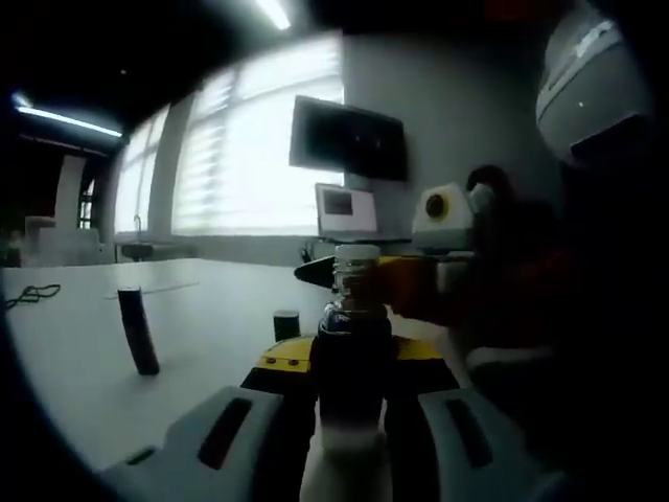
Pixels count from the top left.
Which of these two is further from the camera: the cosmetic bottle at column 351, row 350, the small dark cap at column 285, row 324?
Farther: the small dark cap
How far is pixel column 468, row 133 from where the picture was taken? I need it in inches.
Approximately 42.8 inches.
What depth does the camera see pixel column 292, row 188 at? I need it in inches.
Close to 56.1 inches.
